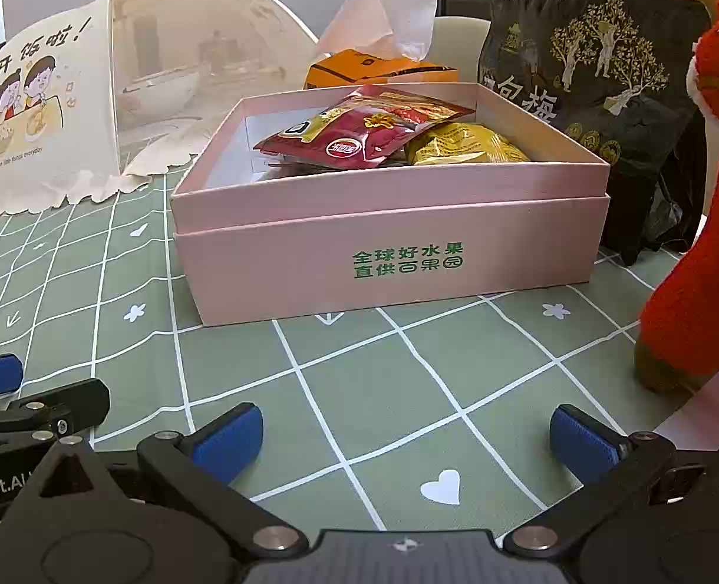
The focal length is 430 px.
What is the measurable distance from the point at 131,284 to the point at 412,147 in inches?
7.11

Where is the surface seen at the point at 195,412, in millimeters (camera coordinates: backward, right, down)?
(-160, -65, 47)

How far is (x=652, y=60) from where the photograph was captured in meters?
0.179

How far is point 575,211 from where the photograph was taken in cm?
18.3

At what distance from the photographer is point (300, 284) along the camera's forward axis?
192 mm

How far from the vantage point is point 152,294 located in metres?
0.225

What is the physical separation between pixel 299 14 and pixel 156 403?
2.023m

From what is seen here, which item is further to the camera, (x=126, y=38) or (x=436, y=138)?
(x=126, y=38)

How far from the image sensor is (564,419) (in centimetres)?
11.5

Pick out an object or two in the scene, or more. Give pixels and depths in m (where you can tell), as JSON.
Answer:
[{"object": "orange tissue box", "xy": [378, 69], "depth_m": 0.372}, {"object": "red snack packet", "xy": [366, 134], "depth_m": 0.234}, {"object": "large black bag", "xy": [602, 83], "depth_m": 0.218}, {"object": "pink box", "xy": [389, 254], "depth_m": 0.187}, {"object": "cream mesh food cover", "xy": [77, 95]}]

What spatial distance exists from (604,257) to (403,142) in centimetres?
13.4

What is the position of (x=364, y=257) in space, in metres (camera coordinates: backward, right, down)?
(-0.187, 0.002, -0.015)

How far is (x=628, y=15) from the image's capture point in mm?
183

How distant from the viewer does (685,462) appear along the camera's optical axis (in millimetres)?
67

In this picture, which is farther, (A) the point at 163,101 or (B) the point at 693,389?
(A) the point at 163,101

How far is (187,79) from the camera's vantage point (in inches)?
24.59

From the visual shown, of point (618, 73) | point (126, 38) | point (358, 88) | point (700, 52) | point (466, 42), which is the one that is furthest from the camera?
point (466, 42)

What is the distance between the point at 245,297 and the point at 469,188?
0.108 metres
